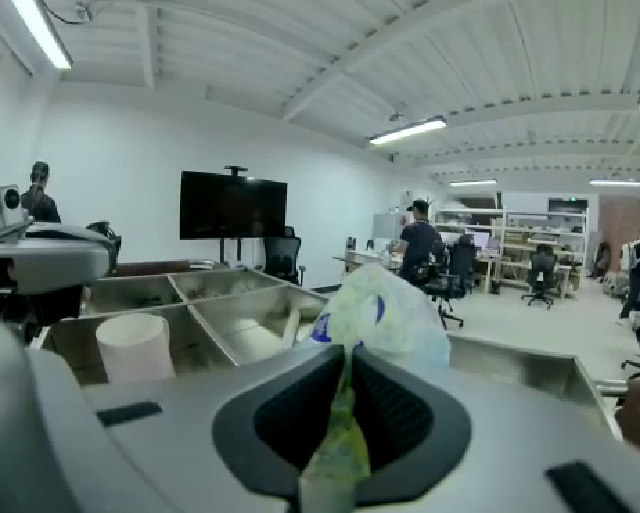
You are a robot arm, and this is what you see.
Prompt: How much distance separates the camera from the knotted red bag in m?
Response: This image doesn't seem to have a knotted red bag in it.

Prompt: Check whether the camera can see a soft bag. Reply YES or NO.
Response: YES.

